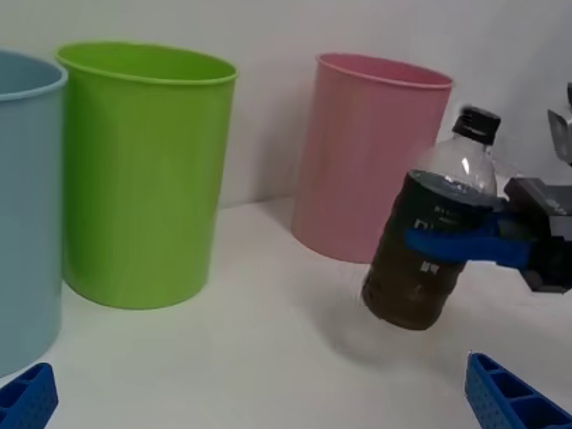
Input: Say someone nudges the cap seen at x=473, y=123 straight away from the middle of the picture. Would it slide left or right?
Output: Right
Input: If this photo were cut into a left photo and a right photo, which one, left or right, would the bottle seen at x=459, y=182 mostly be missing from?
Output: Left
